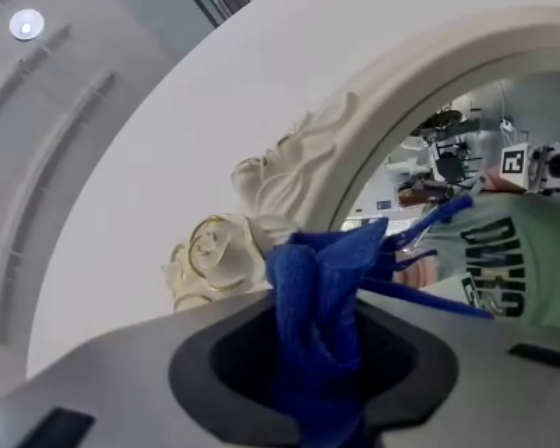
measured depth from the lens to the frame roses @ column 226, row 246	145 mm.
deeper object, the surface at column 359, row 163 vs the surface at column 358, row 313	The surface at column 359, row 163.
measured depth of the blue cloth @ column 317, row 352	83 mm.
